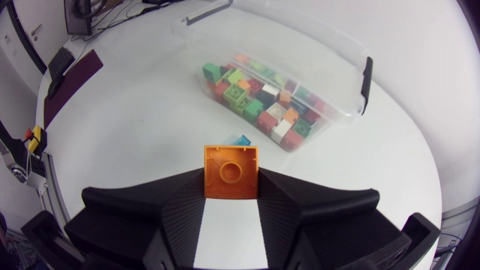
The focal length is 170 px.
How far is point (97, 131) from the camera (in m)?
0.32
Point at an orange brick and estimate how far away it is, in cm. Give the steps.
Position in the image: (231, 172)
Endpoints: (231, 145), (231, 199)
Apparent span = 199 − 145 = 54 px
True span ≈ 3.1 cm
Distance from the camera = focal length × true span / apparent span = 170 × 3.1 / 54 = 9.8 cm
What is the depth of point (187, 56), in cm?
43.5
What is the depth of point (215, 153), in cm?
9.6
